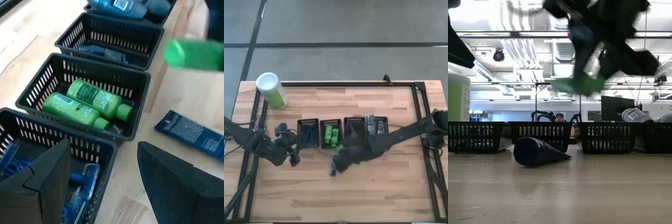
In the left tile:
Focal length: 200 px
Guess how far the dark blue tube near (x=199, y=137) is from the lens. Report lengths in centimeters. -> ~26.7 cm
Determine the left-right offset of the dark blue tube near (x=199, y=137) from the fingertips. Report lengths in centimeters. -> 14.1 cm to the right
